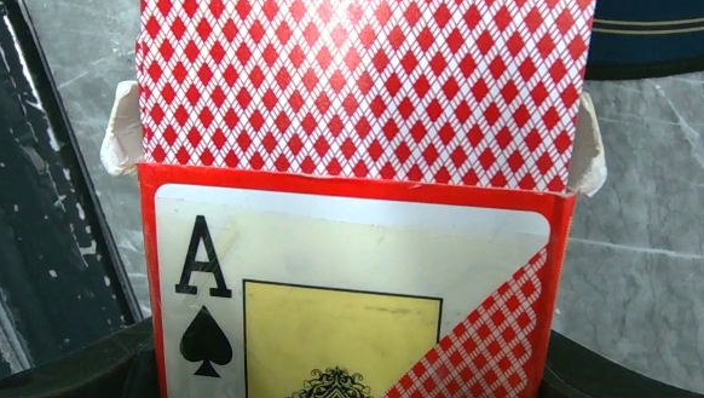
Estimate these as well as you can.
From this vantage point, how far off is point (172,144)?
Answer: Approximately 0.079m
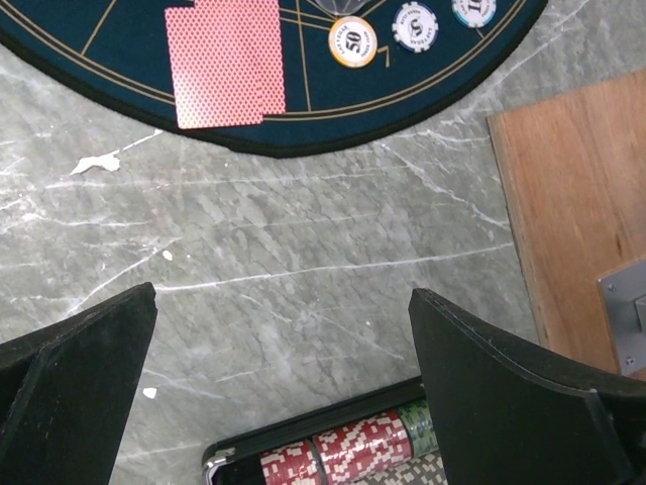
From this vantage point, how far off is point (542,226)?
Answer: Approximately 0.397m
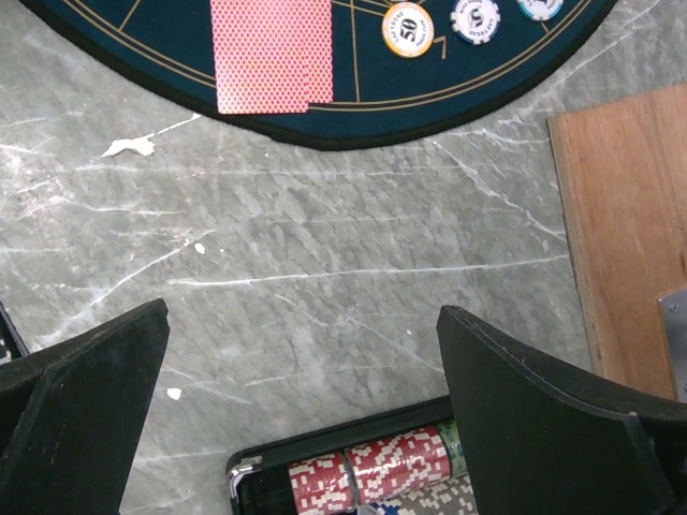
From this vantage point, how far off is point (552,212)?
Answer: Approximately 0.393m
